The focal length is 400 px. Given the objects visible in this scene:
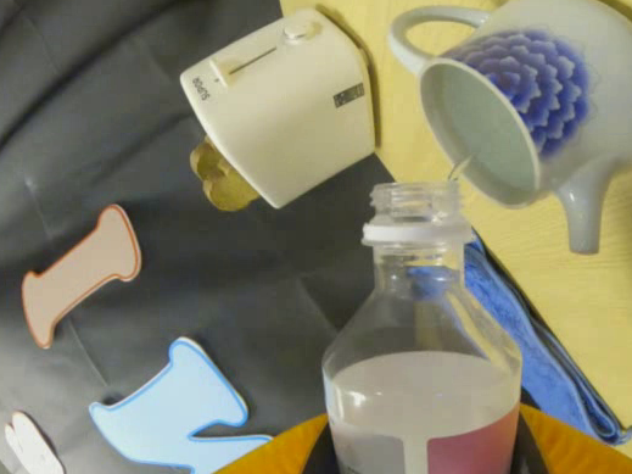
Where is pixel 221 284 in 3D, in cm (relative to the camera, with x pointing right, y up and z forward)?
(-13.6, -7.4, 53.6)

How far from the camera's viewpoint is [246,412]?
1.625 ft

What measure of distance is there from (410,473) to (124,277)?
58.2cm

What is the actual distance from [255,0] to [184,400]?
2.517 feet

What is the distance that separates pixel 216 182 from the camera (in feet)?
1.336

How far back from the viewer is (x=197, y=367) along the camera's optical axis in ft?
1.703

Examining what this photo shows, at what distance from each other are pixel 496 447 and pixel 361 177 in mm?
479

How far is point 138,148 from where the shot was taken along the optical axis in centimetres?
61.8

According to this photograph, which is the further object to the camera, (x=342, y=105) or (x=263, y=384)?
(x=263, y=384)

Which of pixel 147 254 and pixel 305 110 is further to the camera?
pixel 147 254

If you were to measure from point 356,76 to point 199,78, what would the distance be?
14.5 centimetres

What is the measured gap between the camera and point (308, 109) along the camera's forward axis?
13.14 inches

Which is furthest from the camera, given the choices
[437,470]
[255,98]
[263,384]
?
[263,384]

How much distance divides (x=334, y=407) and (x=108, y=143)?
703 millimetres

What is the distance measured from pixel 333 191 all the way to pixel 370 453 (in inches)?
18.28

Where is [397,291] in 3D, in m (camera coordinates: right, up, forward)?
(0.023, -0.018, 0.110)

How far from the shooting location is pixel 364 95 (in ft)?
1.160

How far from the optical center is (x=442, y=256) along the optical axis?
10.5cm

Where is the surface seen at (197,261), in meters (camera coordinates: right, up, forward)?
(-0.174, -0.038, 0.551)

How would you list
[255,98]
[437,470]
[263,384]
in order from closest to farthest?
[437,470] < [255,98] < [263,384]

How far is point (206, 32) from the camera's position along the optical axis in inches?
24.27

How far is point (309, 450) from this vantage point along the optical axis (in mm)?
113
